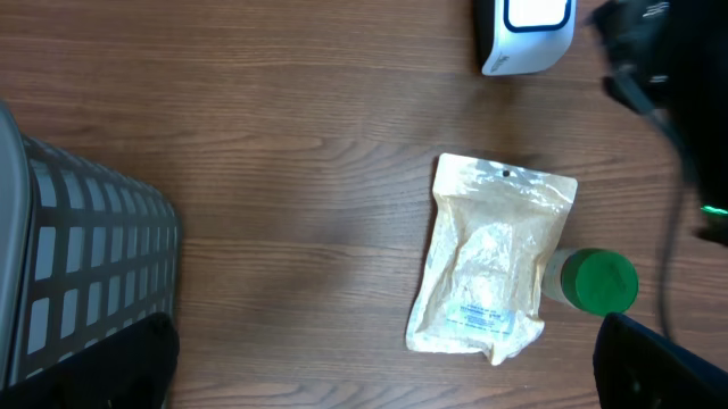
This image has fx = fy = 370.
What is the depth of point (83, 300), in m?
0.214
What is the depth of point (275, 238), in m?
0.424
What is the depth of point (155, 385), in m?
0.089
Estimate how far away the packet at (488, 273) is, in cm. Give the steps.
Real span ≈ 21.5 cm
Endpoints: (474, 351), (509, 165)
Span in the image = √((509 - 474)² + (351 - 165)²) = 189 px
Depth = focal length · real span / span in the image = 370 · 21.5 / 189 = 42.1 cm
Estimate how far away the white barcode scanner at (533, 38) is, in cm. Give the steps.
Real span ≈ 9.9 cm
Endpoints: (477, 38), (571, 38)
Span in the image = 571 - 477 = 94 px
Depth = focal length · real span / span in the image = 370 · 9.9 / 94 = 39.0 cm
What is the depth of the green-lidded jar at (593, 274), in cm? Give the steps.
Real span ≈ 6.3 cm
Endpoints: (582, 310), (602, 249)
Span in the image = √((602 - 582)² + (310 - 249)²) = 64 px
Depth = focal length · real span / span in the image = 370 · 6.3 / 64 = 36.4 cm
